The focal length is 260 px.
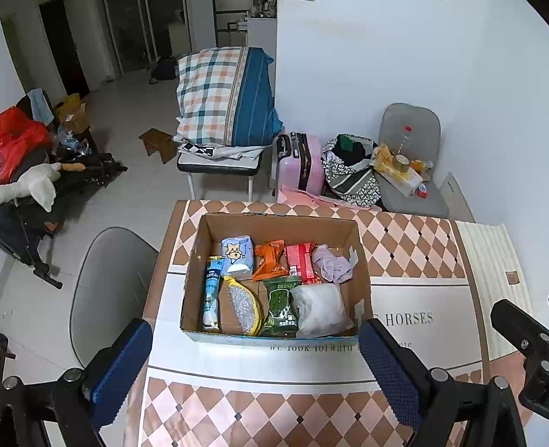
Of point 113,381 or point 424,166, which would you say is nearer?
point 113,381

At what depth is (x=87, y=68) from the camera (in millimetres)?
2746

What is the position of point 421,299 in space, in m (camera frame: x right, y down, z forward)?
(0.359, 0.172, 0.528)

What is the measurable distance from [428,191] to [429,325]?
2.946 ft

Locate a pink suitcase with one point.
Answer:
(299, 162)

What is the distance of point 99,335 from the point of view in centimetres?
37.3

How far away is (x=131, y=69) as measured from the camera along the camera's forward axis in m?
3.247

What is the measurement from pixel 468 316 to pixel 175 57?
405.6 centimetres

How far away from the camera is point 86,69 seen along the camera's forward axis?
2.747 metres

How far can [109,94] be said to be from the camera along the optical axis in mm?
2765

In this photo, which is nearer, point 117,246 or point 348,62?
point 117,246

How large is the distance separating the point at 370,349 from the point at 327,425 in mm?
416

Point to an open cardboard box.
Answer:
(194, 262)

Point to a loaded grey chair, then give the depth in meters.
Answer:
[411,162], 1.184 meters

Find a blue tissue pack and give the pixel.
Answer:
(238, 251)

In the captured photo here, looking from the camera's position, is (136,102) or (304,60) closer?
(304,60)

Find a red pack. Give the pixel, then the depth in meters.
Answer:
[299,262], 0.524 meters

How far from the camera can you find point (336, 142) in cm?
126.1

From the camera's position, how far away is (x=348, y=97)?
3.659ft

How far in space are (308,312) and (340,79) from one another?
1.064 meters

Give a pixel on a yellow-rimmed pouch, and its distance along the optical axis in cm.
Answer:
[244, 309], 45.6 cm

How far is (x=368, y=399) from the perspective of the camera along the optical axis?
15.36 inches

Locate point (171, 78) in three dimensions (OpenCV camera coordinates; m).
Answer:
(-1.343, -2.005, 2.883)
